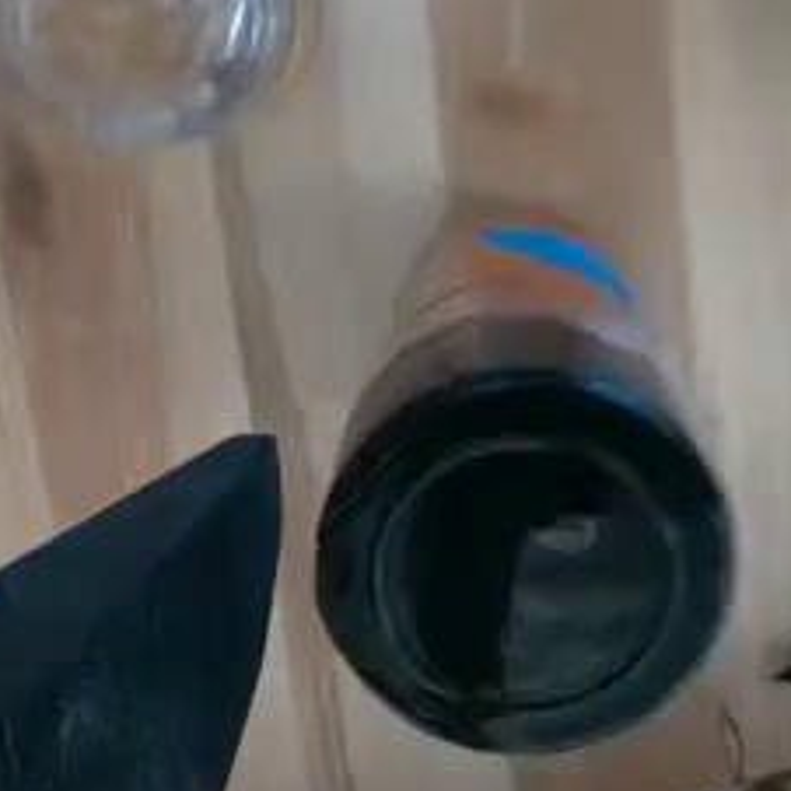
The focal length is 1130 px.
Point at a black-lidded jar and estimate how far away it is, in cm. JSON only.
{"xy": [523, 533], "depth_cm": 11.5}
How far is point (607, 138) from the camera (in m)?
0.211
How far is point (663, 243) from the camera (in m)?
0.216
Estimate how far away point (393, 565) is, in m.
0.116
